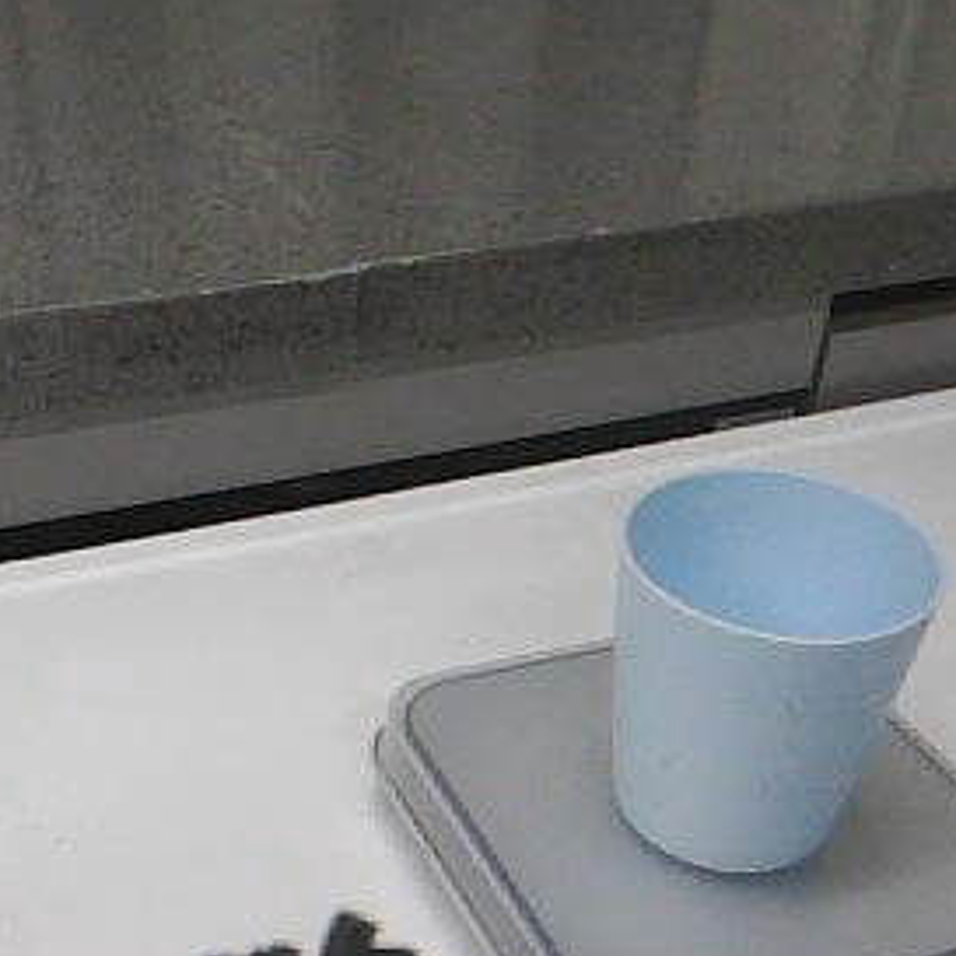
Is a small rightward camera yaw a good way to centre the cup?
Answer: yes
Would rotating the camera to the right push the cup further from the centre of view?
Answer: no
